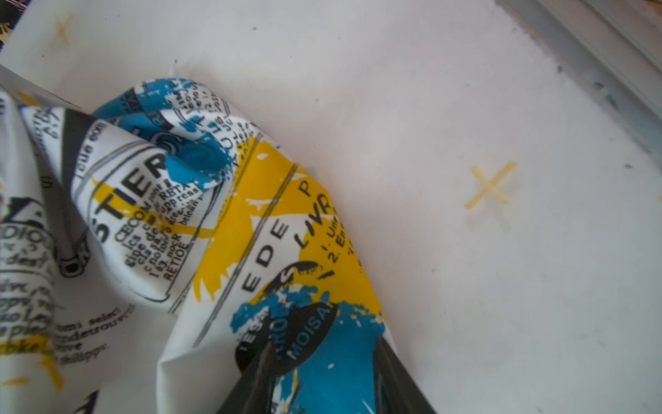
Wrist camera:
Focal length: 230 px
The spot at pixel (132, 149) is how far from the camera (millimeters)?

95 mm.

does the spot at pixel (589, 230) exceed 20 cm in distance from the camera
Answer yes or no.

No.

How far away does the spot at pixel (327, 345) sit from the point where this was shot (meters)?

0.084 m.

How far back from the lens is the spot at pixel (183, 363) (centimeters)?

7.1 cm.

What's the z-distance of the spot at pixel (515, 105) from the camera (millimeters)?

94 mm.

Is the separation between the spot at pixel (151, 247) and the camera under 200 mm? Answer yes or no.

Yes.

